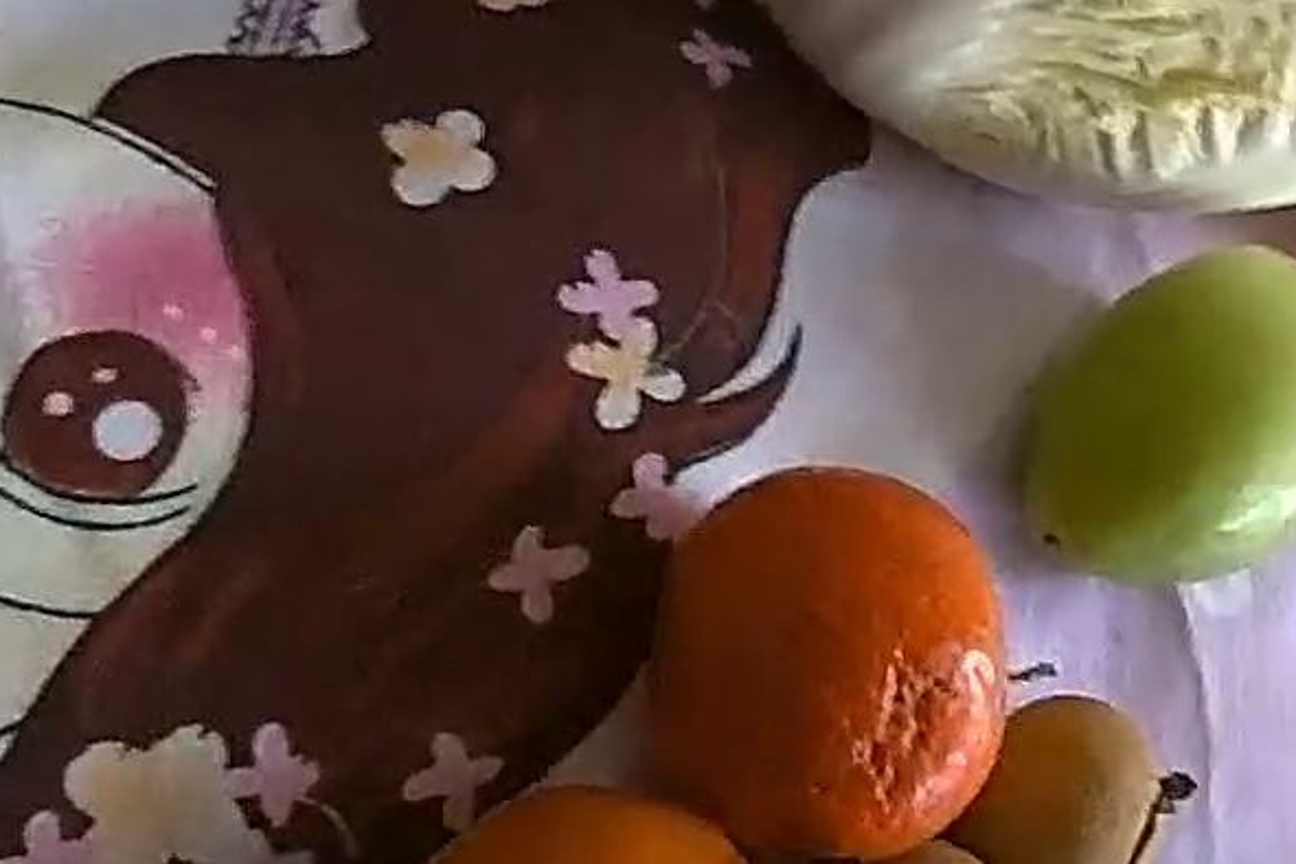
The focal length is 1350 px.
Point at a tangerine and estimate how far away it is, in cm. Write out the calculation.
Location: (832, 643)
Edge pixels: (652, 663), (1003, 663)
Size in pixels = 1003 - 652 = 351 px
Physical size: about 3.4 cm
Depth = focal length * physical size / size in pixels = 1350 * 3.4 / 351 = 13.1 cm
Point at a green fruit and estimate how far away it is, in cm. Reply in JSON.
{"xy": [1198, 417], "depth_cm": 14.9}
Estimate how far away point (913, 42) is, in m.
0.144
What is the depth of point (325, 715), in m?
0.131
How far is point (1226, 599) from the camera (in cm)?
17.4
